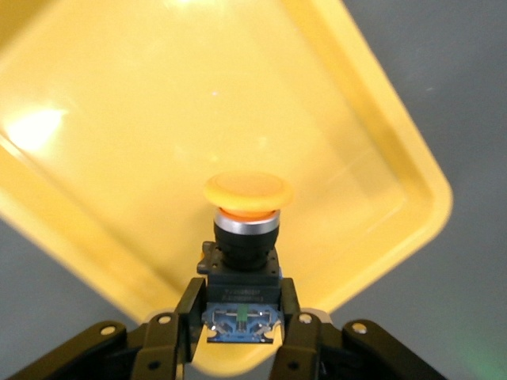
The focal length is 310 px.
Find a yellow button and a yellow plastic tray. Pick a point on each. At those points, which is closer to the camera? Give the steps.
Yellow button: pixel (245, 194), depth: about 12.8 cm
Yellow plastic tray: pixel (132, 100), depth: about 22.4 cm
Depths: 12.8 < 22.4
Closer to the camera: yellow button
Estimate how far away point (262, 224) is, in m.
0.128
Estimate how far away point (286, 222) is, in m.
0.270
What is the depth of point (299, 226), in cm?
27.2
